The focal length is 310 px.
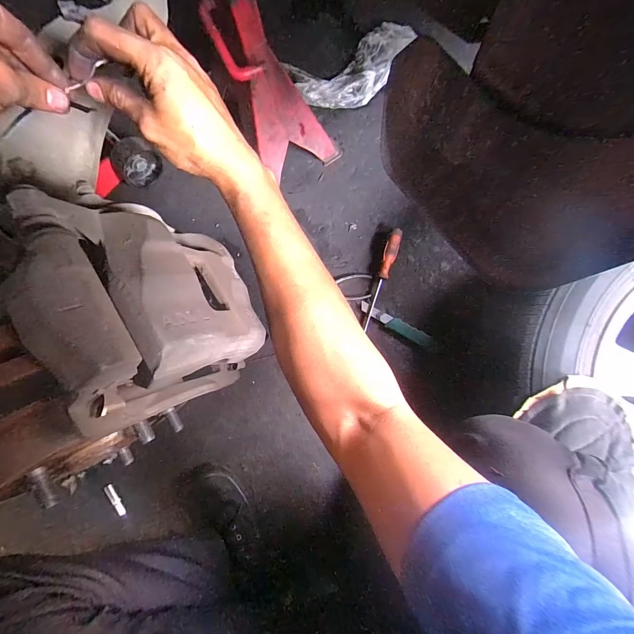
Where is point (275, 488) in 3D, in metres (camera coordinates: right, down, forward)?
(-0.082, 0.337, 0.617)

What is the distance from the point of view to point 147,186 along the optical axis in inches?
27.43

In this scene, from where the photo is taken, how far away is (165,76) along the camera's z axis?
0.234m

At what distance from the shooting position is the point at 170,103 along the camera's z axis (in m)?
0.238

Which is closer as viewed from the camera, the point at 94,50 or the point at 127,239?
the point at 127,239

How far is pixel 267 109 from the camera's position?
0.543 meters

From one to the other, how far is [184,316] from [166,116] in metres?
0.164

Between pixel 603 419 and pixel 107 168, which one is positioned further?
pixel 107 168

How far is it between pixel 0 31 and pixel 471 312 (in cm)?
63.4

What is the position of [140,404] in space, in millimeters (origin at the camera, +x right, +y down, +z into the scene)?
(-121, 60, 214)

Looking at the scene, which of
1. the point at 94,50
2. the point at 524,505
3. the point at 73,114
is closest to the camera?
the point at 524,505

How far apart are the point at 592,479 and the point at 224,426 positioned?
22.62 inches

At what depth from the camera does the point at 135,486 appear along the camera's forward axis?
0.633m

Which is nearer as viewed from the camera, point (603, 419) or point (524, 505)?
point (524, 505)

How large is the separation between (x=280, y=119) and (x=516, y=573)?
0.663 meters

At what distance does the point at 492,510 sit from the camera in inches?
7.66

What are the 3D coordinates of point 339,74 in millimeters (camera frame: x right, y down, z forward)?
(51, -543, 701)

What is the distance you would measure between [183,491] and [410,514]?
564 mm

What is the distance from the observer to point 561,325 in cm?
42.4

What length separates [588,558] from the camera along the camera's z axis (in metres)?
0.222

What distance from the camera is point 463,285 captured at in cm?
59.5

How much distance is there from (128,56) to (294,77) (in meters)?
0.578

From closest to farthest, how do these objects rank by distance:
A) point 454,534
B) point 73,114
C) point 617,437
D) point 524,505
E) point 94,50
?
point 454,534, point 524,505, point 94,50, point 73,114, point 617,437
